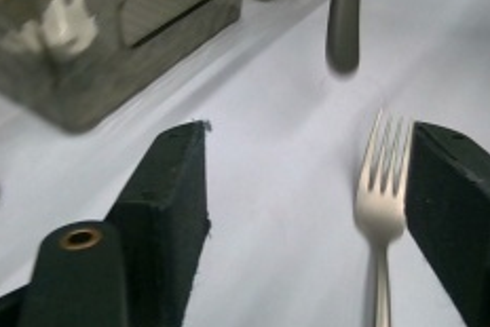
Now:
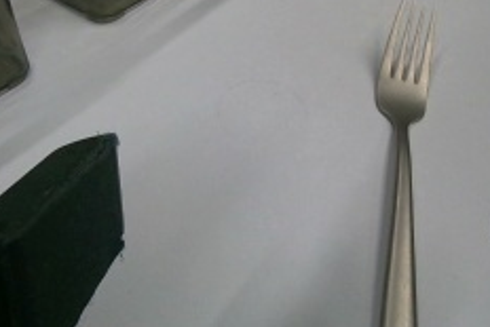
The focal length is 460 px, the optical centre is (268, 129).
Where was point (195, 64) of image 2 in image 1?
hidden
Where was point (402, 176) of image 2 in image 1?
[380, 309]
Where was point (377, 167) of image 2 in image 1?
[354, 297]
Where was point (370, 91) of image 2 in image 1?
[348, 205]
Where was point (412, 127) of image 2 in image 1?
[391, 247]
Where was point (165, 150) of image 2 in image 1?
hidden
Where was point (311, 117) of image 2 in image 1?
[288, 238]
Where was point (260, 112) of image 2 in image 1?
[236, 235]
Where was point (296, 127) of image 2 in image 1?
[272, 252]
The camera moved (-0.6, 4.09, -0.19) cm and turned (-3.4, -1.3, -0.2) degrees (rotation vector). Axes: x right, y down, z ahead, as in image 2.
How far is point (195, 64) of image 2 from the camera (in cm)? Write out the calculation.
Same point in image 1: hidden, so can't triangulate
Depth ≈ 21.6 cm
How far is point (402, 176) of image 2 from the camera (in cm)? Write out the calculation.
Same point in image 1: (380, 309)
Lens distortion: small
With the camera's turn undone = (380, 309) rotated by (3.4, 1.3, 0.2) degrees = (388, 280)
Shift in y = 280 - 176 = 104 px
Pixels from centre = 280 - 129 = 151 px
Depth = (focal length · move down - pixels from centre · move ahead) / shift = (460 · 4.09 - 151 · (-0.19)) / 104 = (1881.4 - (-28.69)) / 104 = 1910.09 / 104 = 18.4 cm
